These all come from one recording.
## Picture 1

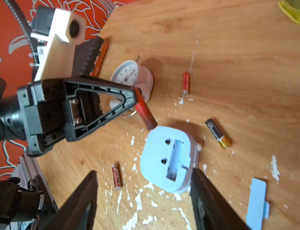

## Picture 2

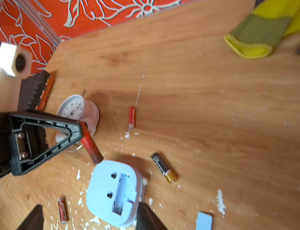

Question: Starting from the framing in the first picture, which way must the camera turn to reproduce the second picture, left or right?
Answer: Right

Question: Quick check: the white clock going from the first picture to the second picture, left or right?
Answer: Left

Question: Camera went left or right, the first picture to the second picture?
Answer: Right

